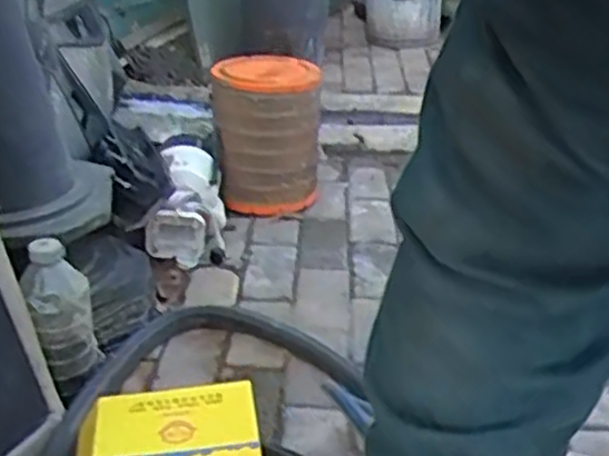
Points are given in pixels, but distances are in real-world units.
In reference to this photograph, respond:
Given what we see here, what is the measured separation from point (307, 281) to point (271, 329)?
0.516 ft

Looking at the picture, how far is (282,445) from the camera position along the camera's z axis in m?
1.100

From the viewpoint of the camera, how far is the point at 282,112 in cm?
158.4

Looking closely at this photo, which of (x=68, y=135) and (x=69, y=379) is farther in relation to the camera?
(x=68, y=135)

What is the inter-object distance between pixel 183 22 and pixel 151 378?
64.46 inches

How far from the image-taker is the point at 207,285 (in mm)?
1462

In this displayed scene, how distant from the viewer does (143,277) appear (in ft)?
4.305

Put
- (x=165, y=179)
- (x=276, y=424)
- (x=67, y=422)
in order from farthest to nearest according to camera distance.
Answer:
1. (x=165, y=179)
2. (x=276, y=424)
3. (x=67, y=422)

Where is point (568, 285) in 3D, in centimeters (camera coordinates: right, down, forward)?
(11.8, 2.6, 36.0)

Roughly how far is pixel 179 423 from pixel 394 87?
65.79 inches

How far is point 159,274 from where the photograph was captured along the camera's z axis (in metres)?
1.444

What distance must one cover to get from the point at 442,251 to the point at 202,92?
1.981m

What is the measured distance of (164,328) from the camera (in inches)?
50.41

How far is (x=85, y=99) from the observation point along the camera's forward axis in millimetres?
1572

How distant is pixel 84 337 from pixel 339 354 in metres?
0.395

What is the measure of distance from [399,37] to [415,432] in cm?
247.7

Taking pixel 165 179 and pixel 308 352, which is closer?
pixel 308 352

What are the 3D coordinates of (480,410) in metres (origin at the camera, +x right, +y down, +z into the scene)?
(0.090, 0.093, 0.411)

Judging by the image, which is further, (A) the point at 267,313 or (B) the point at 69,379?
(A) the point at 267,313

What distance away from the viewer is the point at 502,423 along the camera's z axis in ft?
1.341

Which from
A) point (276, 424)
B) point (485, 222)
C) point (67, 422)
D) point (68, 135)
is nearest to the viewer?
point (485, 222)

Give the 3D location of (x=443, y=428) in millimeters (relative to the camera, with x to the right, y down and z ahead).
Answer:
(71, 103, 414)

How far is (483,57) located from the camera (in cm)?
32.1
